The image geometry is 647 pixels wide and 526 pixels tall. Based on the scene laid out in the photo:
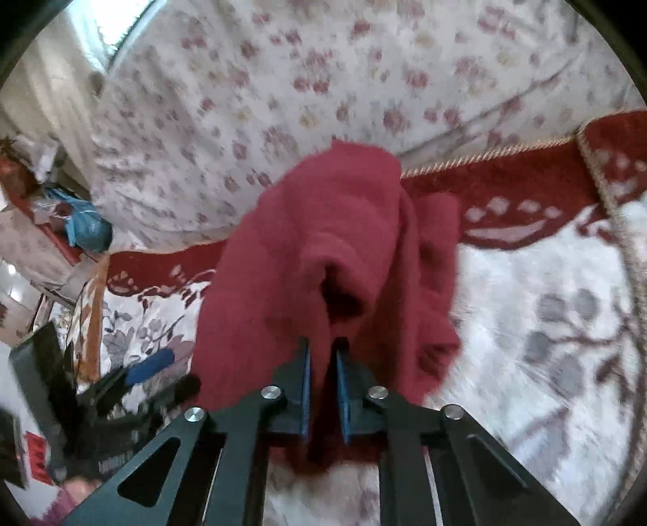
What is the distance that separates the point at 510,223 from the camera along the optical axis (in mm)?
163

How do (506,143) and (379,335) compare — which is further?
(506,143)

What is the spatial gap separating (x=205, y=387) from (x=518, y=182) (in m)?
0.34

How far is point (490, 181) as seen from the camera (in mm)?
200

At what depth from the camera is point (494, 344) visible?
0.409ft

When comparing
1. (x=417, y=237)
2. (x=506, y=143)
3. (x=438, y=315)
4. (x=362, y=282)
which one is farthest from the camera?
(x=506, y=143)

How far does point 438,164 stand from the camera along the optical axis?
0.24 meters

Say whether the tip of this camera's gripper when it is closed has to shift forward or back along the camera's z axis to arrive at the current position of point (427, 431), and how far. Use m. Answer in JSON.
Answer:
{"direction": "back", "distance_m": 0.070}

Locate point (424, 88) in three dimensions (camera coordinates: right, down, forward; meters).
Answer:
(0.114, -0.208, 0.194)

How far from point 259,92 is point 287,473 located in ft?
1.38

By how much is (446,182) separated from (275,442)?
273 millimetres

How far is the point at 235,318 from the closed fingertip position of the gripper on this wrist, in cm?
7.8

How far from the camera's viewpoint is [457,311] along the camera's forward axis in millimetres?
151

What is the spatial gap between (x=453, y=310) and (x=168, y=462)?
176 mm

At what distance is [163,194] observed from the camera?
43.9 cm

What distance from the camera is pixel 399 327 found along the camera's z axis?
5.24 inches

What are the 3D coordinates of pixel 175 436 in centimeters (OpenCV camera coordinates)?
(-4.2, 4.6, 5.2)

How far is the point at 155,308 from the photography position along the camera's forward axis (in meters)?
0.40

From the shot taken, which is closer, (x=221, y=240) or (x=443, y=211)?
(x=443, y=211)

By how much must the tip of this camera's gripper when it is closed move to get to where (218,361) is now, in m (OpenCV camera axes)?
(-0.077, 0.026, 0.038)

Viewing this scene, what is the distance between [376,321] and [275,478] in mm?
140

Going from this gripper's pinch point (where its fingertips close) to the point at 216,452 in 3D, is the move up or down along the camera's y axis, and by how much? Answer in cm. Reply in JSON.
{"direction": "down", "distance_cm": 1.9}

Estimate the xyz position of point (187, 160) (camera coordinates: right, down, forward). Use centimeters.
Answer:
(-24.2, -21.5, 37.0)

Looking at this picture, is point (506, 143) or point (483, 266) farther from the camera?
point (506, 143)

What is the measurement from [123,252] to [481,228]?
0.79 metres

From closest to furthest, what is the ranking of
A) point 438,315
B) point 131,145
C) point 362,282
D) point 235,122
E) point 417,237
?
point 362,282, point 438,315, point 417,237, point 235,122, point 131,145

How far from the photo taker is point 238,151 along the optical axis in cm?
32.2
